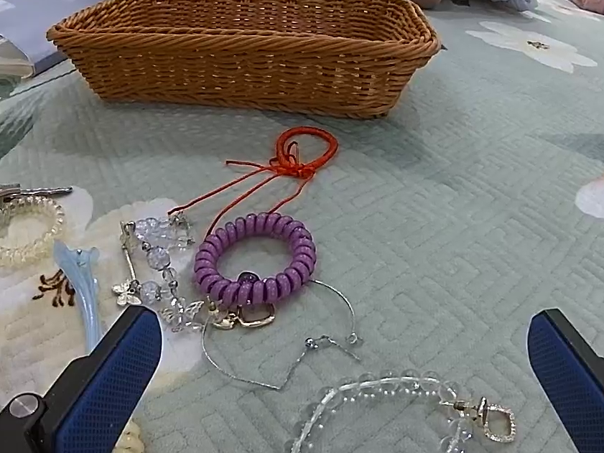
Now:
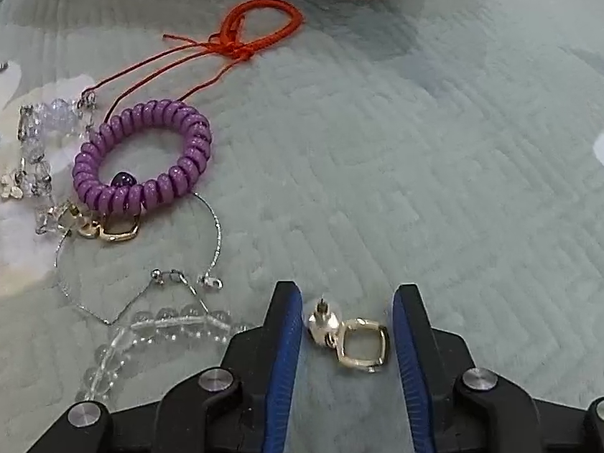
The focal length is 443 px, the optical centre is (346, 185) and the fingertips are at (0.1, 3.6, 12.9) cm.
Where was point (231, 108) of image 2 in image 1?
[311, 217]
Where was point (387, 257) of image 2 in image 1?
[468, 300]
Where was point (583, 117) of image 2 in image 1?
[561, 184]
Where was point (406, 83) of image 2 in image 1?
[430, 183]
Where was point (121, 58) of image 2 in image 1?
[194, 182]
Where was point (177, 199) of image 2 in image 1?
[301, 287]
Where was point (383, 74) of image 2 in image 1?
[412, 178]
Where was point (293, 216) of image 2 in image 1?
[394, 285]
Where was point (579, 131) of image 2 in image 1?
[561, 194]
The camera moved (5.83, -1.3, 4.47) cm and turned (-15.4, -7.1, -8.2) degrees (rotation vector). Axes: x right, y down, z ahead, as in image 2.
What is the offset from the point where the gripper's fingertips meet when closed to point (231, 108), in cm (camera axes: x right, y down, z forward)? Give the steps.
In image 1: (311, 217)
Lens distortion: small
Without the rotation = (311, 217) rotated by (15.4, 7.1, 8.2) degrees = (370, 96)
Shift in x = 370 - 231 = 139 px
Pixels from centre = 370 - 346 = 24 px
Depth = (focal length * move right - pixels from centre * move ahead) / shift = (443 * 5.83 - 24 * 4.47) / 139 = (2582.69 - 107.28) / 139 = 2475.41 / 139 = 17.8 cm
Right of the camera ~ -4.8 cm
Down from the camera ~ -3.2 cm
From the fingertips = (right, down, depth) - fingertips = (-4.8, -3.2, 17.8) - (0.1, 3.6, 12.9) = (-4.9, -6.8, 4.9) cm
Between the fingers? no
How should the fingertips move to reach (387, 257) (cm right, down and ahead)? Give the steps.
In image 1: (468, 300)
Lens distortion: small
Without the rotation = (468, 300) rotated by (15.4, 7.1, 8.2) degrees = (514, 201)
Shift in x = 514 - 387 = 127 px
Pixels from centre = 514 - 346 = 168 px
Depth = (focal length * move right - pixels from centre * move ahead) / shift = (443 * 5.83 - 168 * 4.47) / 127 = (2582.69 - 750.96) / 127 = 1831.73 / 127 = 14.4 cm
Right of the camera = (x - centre x) * depth / focal length = (387 - 346) * 14.4 / 443 = 1.3 cm
Down from the camera = (y - centre y) * depth / focal length = (257 - 185) * 14.4 / 443 = 2.3 cm
From the fingertips = (right, down, depth) - fingertips = (1.3, 2.3, 14.4) - (0.1, 3.6, 12.9) = (1.2, -1.3, 1.5) cm
Between the fingers? no
